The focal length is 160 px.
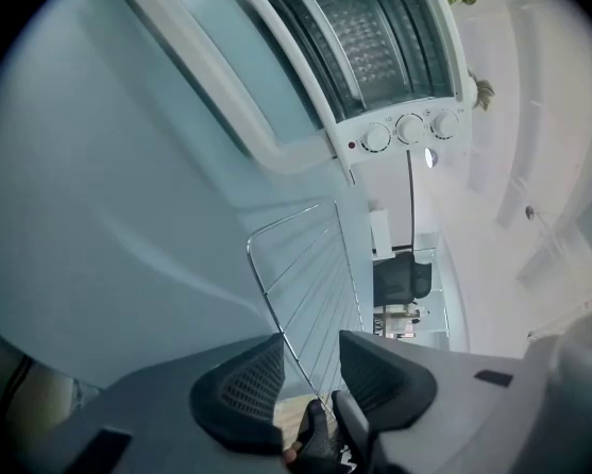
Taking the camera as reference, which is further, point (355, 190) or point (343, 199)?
point (355, 190)

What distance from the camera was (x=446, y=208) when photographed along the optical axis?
9.969 ft

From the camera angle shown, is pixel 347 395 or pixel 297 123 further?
pixel 297 123

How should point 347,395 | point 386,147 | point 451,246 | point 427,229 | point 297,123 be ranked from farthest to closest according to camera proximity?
point 427,229, point 451,246, point 386,147, point 297,123, point 347,395

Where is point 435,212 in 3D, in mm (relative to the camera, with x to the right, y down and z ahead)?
(3526, -728, 3268)

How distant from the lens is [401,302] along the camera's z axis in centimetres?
117.5

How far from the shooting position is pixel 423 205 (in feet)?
11.830

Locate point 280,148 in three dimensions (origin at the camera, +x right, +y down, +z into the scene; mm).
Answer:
(-10, -55, 94)

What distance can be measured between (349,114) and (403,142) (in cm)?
11.6

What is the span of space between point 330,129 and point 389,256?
1.070 meters

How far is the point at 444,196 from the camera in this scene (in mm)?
3175

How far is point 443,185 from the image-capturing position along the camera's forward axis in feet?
10.731

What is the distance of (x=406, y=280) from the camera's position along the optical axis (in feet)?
3.671

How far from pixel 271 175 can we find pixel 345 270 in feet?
0.716

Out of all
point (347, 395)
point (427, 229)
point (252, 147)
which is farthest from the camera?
point (427, 229)

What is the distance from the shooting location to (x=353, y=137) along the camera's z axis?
0.254 meters

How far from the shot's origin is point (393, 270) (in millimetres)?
1113

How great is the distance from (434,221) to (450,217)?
45.8 cm

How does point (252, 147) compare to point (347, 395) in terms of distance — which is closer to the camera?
point (252, 147)

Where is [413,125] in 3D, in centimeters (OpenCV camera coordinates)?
(18.4, -18.6, 19.6)

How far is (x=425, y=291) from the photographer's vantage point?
3.398 feet

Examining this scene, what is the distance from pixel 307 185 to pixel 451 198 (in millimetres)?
4893

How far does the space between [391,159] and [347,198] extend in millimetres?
492
